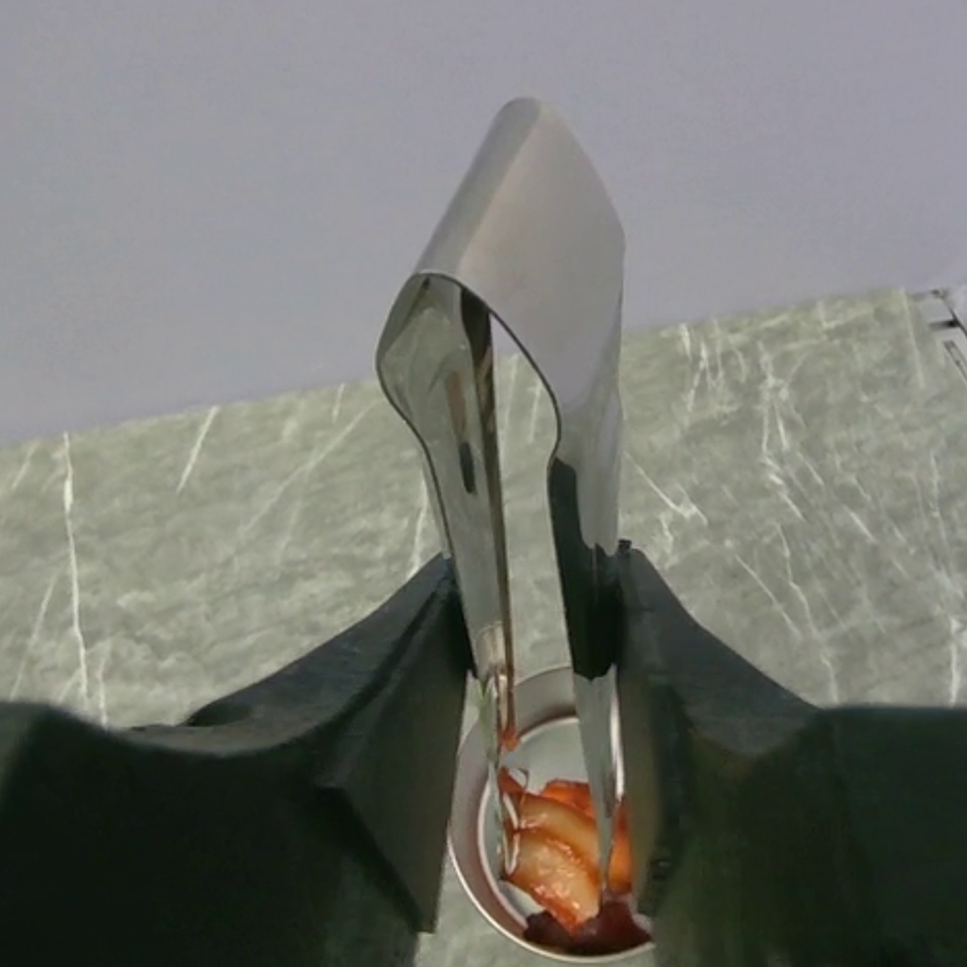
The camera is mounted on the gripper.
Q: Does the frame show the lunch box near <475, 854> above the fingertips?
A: no
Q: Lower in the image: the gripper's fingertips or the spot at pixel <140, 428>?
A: the gripper's fingertips
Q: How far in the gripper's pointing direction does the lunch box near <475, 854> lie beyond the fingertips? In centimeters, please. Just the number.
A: 0.6
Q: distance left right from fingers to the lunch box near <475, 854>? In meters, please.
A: left: 0.033
